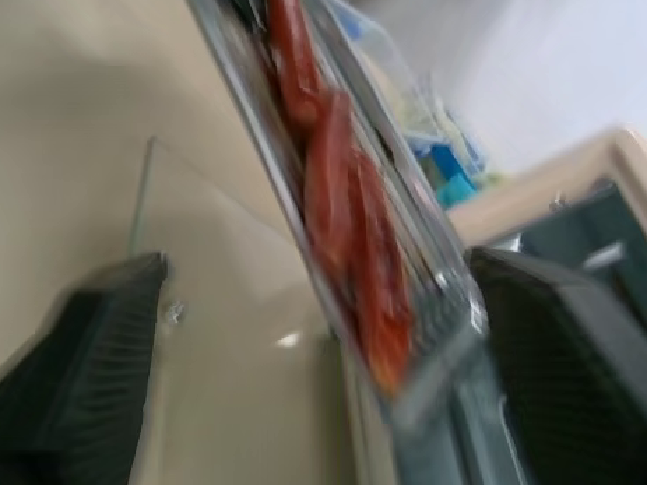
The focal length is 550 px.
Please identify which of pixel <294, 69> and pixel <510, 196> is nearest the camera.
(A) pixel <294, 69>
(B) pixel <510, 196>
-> (A)
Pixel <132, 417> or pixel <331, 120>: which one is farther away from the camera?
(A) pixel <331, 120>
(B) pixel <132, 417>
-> (A)
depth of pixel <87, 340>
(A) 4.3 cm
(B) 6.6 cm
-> (B)
